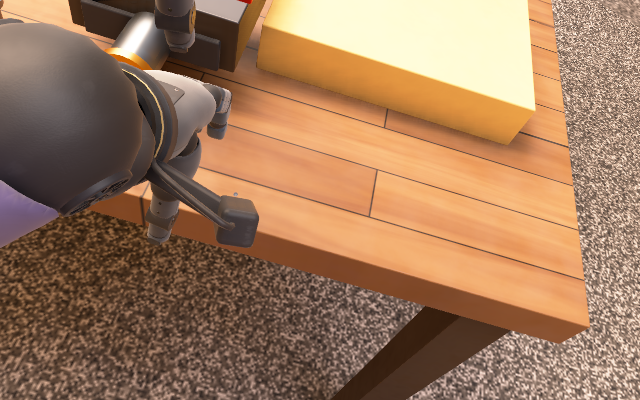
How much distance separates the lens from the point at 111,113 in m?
0.183

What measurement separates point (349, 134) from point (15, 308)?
0.907m

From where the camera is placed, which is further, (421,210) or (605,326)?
(605,326)

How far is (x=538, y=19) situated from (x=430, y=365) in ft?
1.707

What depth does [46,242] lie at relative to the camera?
3.859 feet

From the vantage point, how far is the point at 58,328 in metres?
1.081

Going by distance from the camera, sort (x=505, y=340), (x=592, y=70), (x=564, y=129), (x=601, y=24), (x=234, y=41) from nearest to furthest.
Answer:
(x=234, y=41) → (x=564, y=129) → (x=505, y=340) → (x=592, y=70) → (x=601, y=24)

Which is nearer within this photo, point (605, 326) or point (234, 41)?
point (234, 41)

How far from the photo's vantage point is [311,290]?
1.254 meters

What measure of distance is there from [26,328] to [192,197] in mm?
1034

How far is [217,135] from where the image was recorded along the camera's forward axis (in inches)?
16.81

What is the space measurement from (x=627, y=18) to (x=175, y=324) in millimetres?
2348

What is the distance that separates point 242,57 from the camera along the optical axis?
22.77 inches

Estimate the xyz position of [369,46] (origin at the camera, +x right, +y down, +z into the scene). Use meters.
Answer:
(0.052, -0.161, 0.543)

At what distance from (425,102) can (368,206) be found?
146 mm

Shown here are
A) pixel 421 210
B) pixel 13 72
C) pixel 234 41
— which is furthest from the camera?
pixel 421 210

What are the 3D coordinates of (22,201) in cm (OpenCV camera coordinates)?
(-10.1, 0.1, 17.5)

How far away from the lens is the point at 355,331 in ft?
4.006

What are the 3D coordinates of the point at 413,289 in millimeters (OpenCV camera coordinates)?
(89, 85, 490)

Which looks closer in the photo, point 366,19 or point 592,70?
point 366,19

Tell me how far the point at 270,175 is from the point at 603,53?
2110mm

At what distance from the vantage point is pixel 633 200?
1679mm

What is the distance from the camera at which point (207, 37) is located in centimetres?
47.5
